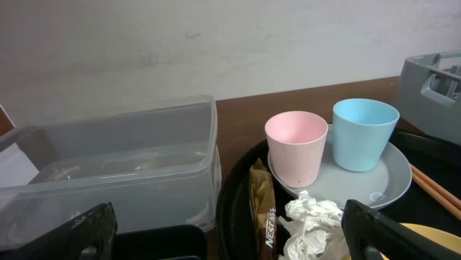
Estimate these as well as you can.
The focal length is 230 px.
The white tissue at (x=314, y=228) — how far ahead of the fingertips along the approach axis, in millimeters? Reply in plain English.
Looks like 90 millimeters.
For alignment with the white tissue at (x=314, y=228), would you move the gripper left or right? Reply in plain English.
It's right for the white tissue at (x=314, y=228).
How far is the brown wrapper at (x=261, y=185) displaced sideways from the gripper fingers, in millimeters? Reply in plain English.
39 millimeters to the right to line up with the brown wrapper.
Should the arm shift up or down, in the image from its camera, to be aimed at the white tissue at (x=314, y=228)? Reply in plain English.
Shift down, then it points at the white tissue at (x=314, y=228).
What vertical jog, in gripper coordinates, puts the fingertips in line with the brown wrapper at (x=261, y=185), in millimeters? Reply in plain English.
For the arm to point straight at the brown wrapper at (x=261, y=185), its up/down shift in the end effector's frame is 122 millimeters down.
